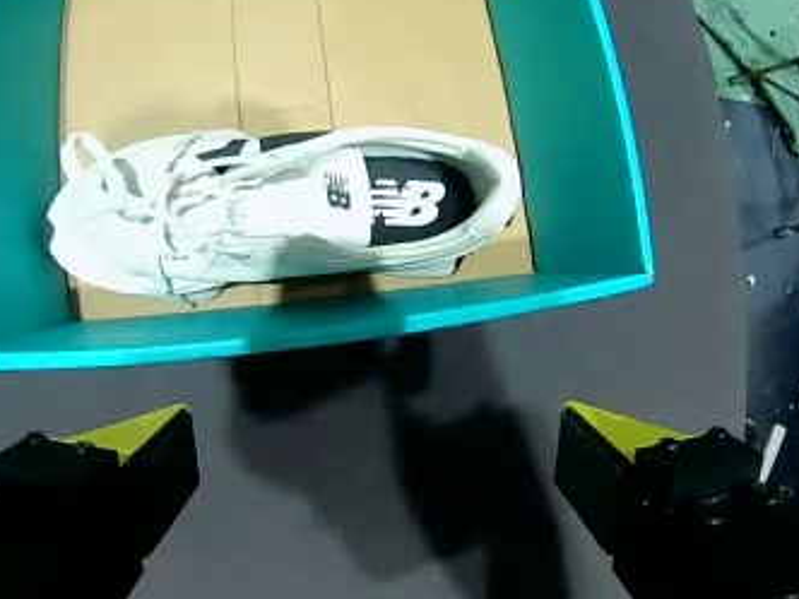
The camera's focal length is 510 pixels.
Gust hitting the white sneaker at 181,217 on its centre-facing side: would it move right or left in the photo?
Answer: left
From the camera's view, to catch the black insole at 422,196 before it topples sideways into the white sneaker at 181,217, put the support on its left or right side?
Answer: left
